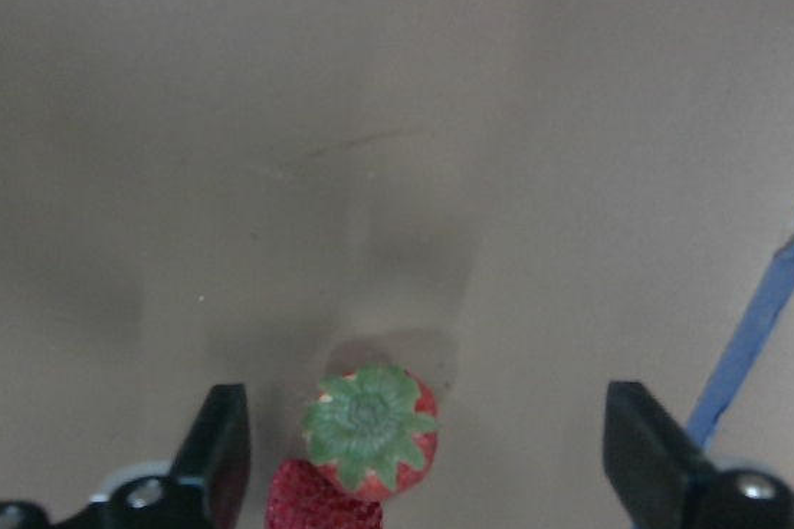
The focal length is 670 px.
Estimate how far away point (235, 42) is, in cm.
13.3
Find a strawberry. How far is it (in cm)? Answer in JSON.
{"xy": [370, 424], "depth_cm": 15.1}
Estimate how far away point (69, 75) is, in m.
0.133
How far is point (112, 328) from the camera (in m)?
0.160
